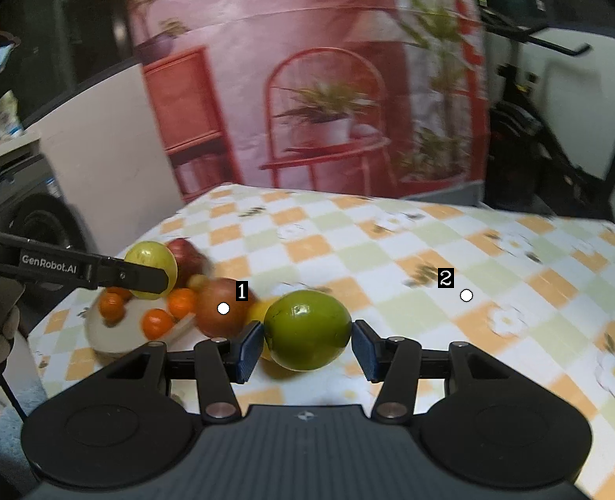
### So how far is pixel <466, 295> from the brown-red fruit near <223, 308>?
9 in

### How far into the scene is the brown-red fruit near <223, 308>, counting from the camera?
10 in

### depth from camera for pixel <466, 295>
10 in

